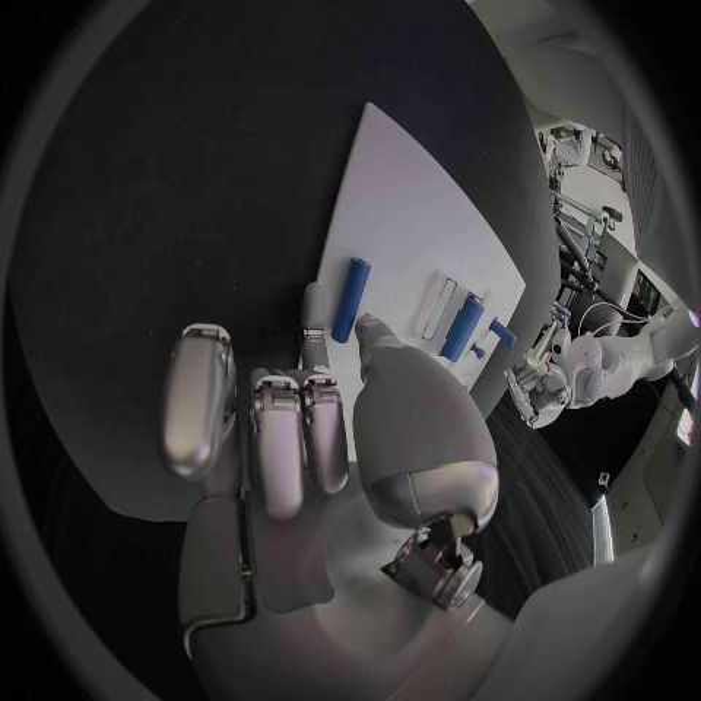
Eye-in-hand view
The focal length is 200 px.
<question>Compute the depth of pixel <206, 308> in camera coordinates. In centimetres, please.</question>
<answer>10.9 cm</answer>
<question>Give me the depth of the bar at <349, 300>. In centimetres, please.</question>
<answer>13.0 cm</answer>
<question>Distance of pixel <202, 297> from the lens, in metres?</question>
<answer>0.104 m</answer>
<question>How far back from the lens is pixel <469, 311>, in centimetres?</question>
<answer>17.7 cm</answer>
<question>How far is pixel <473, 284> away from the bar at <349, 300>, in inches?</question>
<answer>6.7 in</answer>
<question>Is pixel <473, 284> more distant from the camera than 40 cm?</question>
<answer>no</answer>
